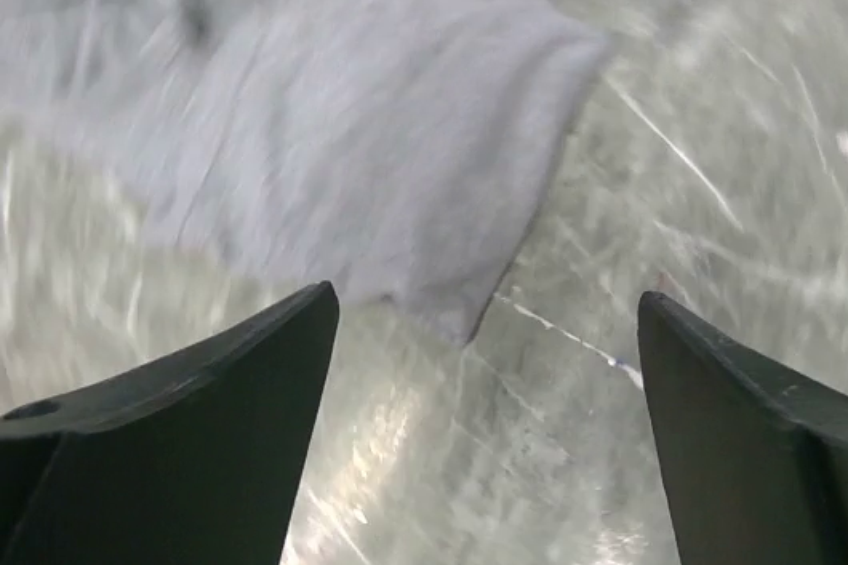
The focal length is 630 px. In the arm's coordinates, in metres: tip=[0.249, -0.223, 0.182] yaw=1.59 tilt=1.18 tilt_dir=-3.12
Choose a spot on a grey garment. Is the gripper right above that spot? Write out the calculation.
Grey garment: pixel (322, 106)
Going straight down, the gripper lands at: (501, 369)
Error right in the picture ≈ -0.103 m
Error up in the picture ≈ 0.143 m
Picture right, in the arm's axes = (cos(yaw), sin(yaw)) = (cos(1.59), sin(1.59)) = (-0.019, 1.000)
Picture up, in the arm's axes = (-sin(yaw), cos(yaw)) = (-1.000, -0.019)
Move = error right · picture right + error up · picture up = -0.103 · (-0.019, 1.000) + 0.143 · (-1.000, -0.019) = (-0.141, -0.106) m
Target = tip + move = (0.249, -0.223) + (-0.141, -0.106) = (0.108, -0.329) m
Distance to move = √((-0.141)² + (-0.106)²) = 0.176 m
Lined up (within 0.02 m)? 0.176 ≥ 0.02, so no
